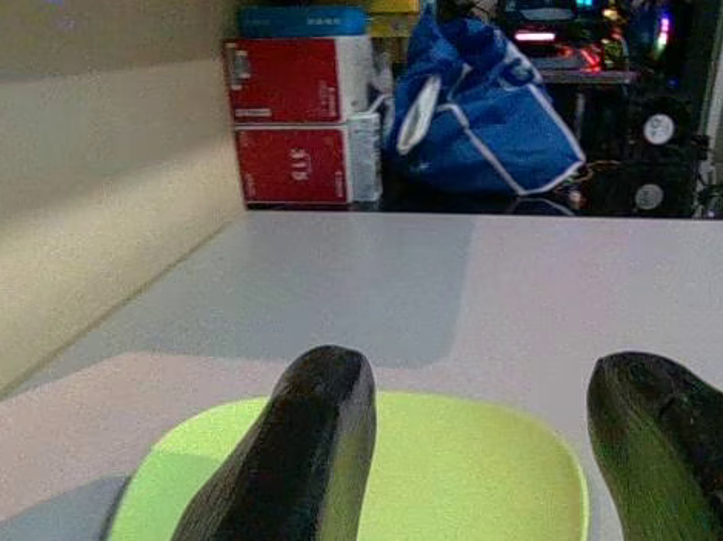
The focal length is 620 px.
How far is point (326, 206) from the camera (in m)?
0.839
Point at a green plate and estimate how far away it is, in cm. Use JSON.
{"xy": [474, 520], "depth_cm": 27.8}
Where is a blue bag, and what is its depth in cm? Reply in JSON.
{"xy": [479, 128], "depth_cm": 83.6}
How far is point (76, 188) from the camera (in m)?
0.514
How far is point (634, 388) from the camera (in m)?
0.089
